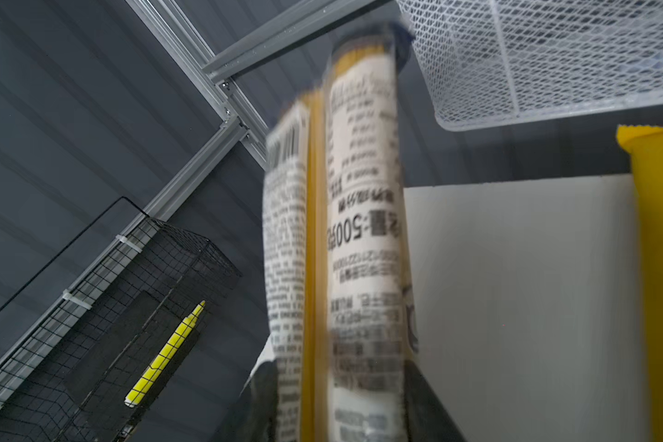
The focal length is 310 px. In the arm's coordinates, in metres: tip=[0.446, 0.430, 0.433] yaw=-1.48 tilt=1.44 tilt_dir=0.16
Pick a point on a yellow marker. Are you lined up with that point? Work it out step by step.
Yellow marker: at (153, 372)
Going straight down, the gripper lands at: (334, 378)
Offset right in the picture ≈ -0.315 m
Offset up in the picture ≈ 0.141 m
Picture right, in the arm's axes = (cos(yaw), sin(yaw)) = (cos(-1.48), sin(-1.48)) = (0.091, -0.996)
Picture up, in the arm's axes = (-sin(yaw), cos(yaw)) = (0.996, 0.091)
Move = offset right × picture right + offset up × picture up = -0.315 × (0.091, -0.996) + 0.141 × (0.996, 0.091) = (0.112, 0.327) m
Goal = tip + move = (0.446, 0.430) + (0.112, 0.327) = (0.558, 0.757) m
Distance to move = √(0.112² + 0.327²) = 0.346 m
Lined up (within 0.02 m)? 0.346 ≥ 0.02, so no
